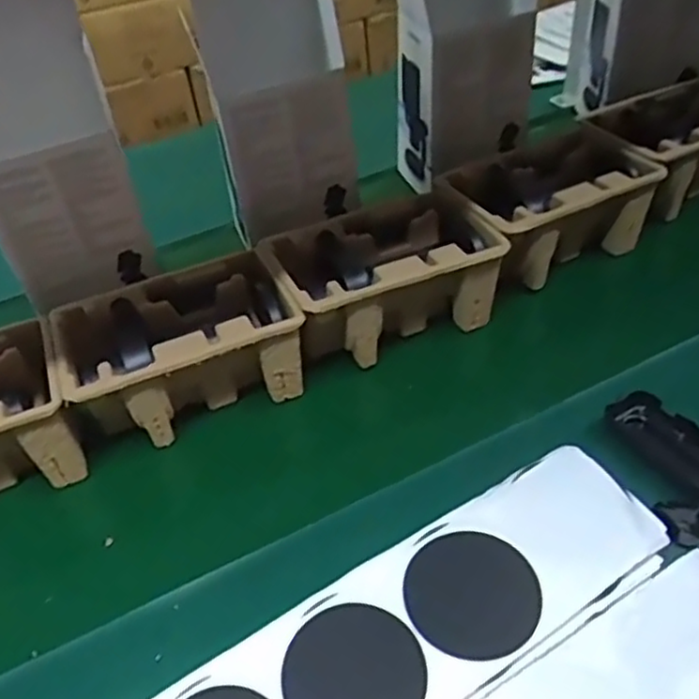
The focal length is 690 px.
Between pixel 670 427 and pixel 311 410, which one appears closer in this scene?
pixel 670 427

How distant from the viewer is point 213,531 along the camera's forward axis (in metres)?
0.785

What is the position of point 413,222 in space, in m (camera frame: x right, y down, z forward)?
(0.070, -0.139, 0.759)

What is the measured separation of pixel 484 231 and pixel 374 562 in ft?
1.246

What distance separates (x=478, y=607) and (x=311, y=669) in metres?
0.123

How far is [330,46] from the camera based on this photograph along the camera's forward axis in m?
0.796

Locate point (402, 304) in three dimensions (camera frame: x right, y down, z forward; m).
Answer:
(0.058, -0.049, 0.750)

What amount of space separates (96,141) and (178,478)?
367 mm

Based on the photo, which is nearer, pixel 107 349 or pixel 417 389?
pixel 107 349

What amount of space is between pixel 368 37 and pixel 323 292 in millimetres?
1546

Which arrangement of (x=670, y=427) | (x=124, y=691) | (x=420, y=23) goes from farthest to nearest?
(x=420, y=23) → (x=670, y=427) → (x=124, y=691)

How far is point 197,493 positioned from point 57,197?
0.350 metres

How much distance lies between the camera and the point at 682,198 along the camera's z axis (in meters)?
0.873

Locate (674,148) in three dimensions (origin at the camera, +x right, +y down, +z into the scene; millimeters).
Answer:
(368, -228, 788)

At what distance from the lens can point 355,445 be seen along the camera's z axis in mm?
780

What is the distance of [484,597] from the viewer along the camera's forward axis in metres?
0.487

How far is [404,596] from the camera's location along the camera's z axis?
495 mm

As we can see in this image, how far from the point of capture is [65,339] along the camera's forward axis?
2.129ft

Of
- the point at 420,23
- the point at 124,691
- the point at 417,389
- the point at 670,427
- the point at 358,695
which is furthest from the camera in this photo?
the point at 420,23

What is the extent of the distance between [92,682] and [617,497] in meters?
0.423

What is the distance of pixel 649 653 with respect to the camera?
1.543ft

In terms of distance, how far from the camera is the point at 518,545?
51.8 cm

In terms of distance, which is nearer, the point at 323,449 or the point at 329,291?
the point at 329,291
